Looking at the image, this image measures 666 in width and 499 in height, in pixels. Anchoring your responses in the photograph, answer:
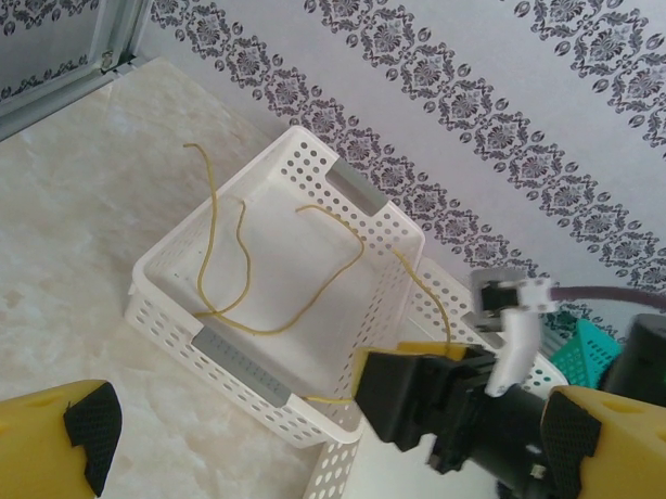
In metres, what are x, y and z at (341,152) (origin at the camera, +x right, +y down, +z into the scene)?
(0.011, -0.133, 0.584)

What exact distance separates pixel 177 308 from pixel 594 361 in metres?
0.614

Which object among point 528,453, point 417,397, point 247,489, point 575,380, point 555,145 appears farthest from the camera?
point 575,380

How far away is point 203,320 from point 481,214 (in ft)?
1.301

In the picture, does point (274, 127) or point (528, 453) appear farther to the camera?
point (274, 127)

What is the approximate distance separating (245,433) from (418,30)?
442 mm

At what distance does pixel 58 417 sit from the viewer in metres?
0.075

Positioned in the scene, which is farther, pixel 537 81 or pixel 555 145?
pixel 555 145

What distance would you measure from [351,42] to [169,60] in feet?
0.818

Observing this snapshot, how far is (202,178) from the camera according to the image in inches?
19.11

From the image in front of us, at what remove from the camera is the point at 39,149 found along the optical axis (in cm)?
38.9

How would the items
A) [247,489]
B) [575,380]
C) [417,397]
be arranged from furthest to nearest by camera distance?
1. [575,380]
2. [247,489]
3. [417,397]

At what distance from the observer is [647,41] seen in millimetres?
422

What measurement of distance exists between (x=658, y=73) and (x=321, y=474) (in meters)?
0.507

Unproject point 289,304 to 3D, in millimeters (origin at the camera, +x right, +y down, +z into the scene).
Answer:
(-47, 58, 455)

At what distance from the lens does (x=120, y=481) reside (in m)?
0.291

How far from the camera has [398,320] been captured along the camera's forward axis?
0.417 m

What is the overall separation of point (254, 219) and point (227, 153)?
103mm

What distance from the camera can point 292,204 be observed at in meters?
0.542

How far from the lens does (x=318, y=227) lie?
54.5 cm

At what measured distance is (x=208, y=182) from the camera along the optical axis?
487 millimetres

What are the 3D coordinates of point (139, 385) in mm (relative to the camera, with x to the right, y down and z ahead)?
(-152, 107, 331)

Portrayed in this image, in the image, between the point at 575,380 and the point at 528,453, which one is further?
the point at 575,380
